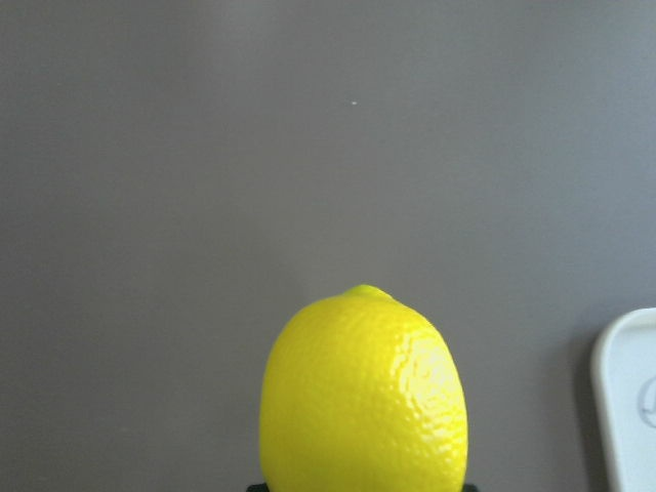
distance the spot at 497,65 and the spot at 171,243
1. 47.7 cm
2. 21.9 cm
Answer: 2
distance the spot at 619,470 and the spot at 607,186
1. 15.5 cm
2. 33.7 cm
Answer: 1
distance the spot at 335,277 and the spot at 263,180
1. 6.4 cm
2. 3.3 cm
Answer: 1
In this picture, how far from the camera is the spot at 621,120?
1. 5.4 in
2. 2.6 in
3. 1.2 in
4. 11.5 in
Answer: 4
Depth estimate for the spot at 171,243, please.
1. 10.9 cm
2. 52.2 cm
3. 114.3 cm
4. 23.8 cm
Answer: 4
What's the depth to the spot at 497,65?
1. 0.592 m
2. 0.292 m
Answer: 2
